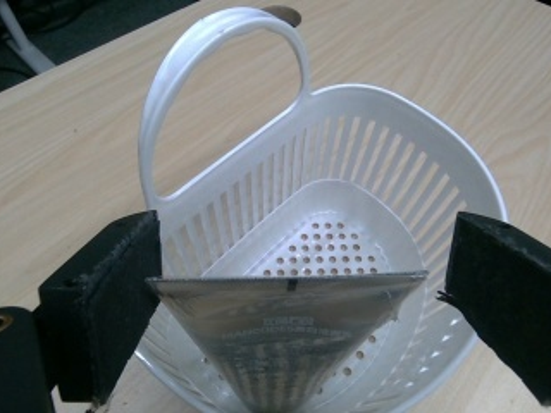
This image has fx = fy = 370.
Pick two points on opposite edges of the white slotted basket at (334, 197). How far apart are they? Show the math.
Real size ≈ 13.0 cm
Edges: (161, 65), (466, 351)
Apparent size = √((466 - 161)² + (351 - 65)²) = 418 px
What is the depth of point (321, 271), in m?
0.240
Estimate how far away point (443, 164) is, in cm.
17.8
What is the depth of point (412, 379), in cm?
13.4
